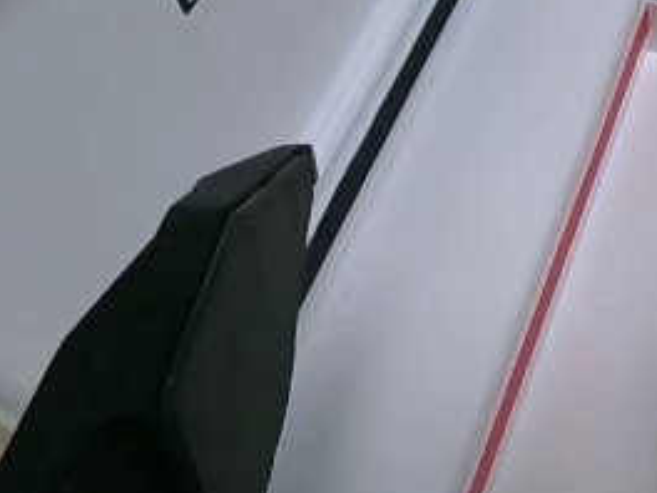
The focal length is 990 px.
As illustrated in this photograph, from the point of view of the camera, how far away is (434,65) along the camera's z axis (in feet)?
0.73

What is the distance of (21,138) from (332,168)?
6.7cm

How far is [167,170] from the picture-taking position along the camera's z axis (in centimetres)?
17.8

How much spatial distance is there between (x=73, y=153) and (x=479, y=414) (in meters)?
0.08

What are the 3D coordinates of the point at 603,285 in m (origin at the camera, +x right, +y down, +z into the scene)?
(0.054, 0.008, 0.190)

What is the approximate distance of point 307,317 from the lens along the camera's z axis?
0.20m

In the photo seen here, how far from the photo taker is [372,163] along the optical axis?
0.693ft

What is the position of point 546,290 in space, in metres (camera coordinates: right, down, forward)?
(0.042, 0.008, 0.186)

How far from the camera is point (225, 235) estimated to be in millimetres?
100

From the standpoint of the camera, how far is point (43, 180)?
0.16 metres

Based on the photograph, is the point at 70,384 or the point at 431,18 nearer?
the point at 70,384

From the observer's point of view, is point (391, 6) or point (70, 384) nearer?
point (70, 384)

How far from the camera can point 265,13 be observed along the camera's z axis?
0.19m

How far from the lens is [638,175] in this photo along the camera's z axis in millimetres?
201

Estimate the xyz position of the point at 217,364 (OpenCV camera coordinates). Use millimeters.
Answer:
(-9, 10, 94)

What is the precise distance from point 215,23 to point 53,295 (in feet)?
0.18

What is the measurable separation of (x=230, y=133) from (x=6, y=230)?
0.05m

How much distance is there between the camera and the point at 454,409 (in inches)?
7.14

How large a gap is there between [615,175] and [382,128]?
0.05 meters

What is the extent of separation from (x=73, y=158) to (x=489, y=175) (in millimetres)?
85
